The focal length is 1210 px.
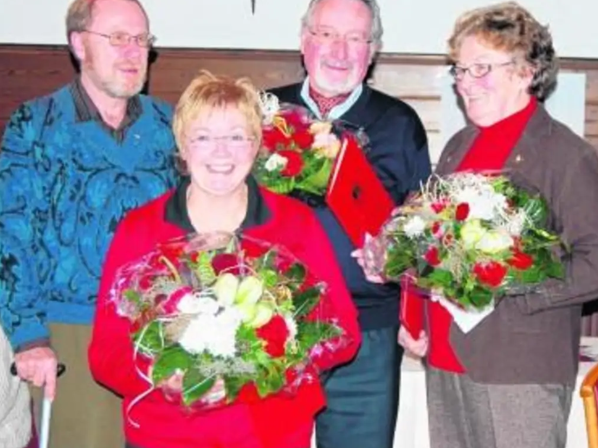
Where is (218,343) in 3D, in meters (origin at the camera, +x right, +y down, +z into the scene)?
(-0.18, 0.27, 2.73)

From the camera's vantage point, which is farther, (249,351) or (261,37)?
(261,37)

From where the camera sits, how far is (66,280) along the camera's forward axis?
3177mm

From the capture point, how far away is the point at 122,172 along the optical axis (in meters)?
3.18

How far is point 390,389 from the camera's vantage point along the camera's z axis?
11.0ft

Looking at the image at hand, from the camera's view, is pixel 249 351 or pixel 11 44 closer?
pixel 249 351

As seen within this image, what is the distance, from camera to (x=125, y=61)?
3.20 meters

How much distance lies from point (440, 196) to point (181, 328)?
0.79m

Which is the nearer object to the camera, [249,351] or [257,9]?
[249,351]

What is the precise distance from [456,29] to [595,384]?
99cm

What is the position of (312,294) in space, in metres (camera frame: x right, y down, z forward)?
(0.03, 0.17, 2.92)

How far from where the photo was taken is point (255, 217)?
10.1 ft

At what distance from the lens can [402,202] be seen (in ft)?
10.9

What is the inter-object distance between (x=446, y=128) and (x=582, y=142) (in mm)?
440

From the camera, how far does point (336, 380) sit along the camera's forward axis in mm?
3309

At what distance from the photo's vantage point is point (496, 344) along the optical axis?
3.10 meters

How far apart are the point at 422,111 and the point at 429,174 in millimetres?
233

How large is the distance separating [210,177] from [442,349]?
758 millimetres

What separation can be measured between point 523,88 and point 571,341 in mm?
673

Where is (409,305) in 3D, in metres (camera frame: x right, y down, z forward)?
(0.30, 0.22, 3.32)

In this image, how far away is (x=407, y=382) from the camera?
11.6 feet
